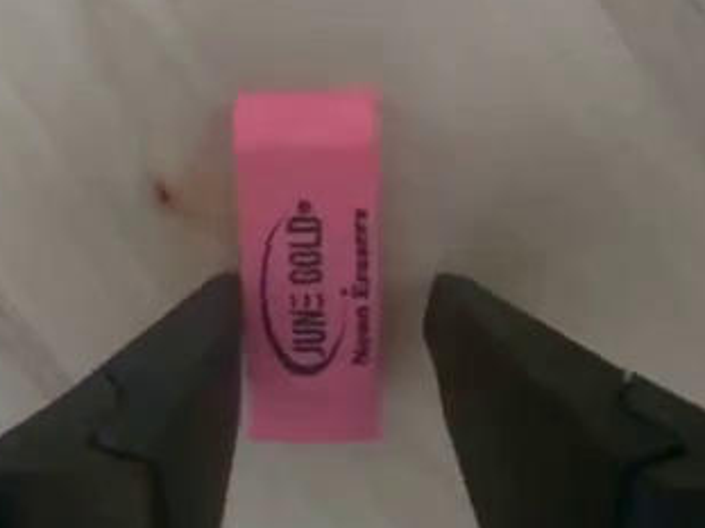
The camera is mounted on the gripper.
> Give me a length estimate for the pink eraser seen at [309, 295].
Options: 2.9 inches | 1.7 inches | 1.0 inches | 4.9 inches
1.7 inches
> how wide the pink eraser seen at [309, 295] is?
0.7 inches
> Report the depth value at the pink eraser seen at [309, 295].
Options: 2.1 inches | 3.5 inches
3.5 inches
